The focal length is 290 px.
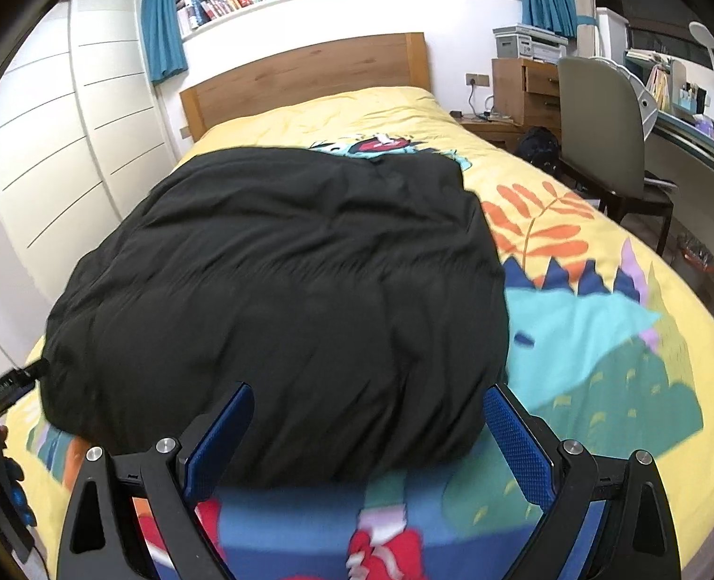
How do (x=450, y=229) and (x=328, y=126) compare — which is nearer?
(x=450, y=229)

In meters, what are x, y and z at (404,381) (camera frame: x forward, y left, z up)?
(0.155, -0.026, -0.051)

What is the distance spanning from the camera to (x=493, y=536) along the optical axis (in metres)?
0.14

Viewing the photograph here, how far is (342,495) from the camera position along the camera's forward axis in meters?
0.19

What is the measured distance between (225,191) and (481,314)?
0.734ft

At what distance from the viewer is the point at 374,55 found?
4.175ft

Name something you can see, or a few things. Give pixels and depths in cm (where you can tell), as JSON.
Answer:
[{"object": "wooden headboard", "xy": [311, 76], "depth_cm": 134.4}, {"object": "grey-green chair", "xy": [603, 122]}, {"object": "wooden cabinet", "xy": [523, 90], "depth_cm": 111.8}]

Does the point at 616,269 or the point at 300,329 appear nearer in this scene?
the point at 300,329

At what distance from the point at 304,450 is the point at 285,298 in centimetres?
8.9

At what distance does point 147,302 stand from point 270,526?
19.9 cm

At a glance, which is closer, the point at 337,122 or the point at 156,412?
the point at 156,412

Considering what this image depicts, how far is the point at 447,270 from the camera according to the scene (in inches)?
7.44

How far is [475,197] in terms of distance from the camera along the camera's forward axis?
0.825 ft

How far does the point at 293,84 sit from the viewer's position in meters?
1.37

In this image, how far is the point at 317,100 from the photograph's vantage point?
1.31m

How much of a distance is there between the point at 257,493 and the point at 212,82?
200.2cm

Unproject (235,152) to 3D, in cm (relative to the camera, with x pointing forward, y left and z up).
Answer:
(26.2, 12.8, 14.4)

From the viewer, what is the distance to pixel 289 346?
0.511 ft
